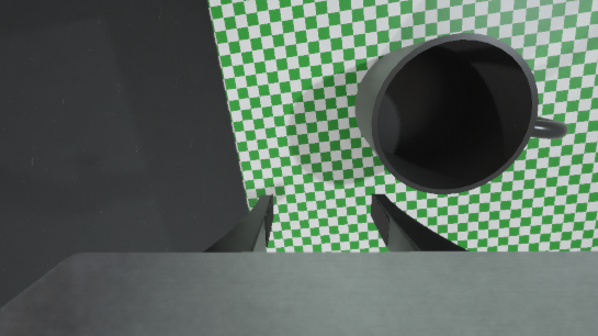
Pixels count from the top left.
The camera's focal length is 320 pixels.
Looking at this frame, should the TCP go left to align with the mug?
no
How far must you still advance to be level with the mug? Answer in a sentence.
I'd say 0.084 m.
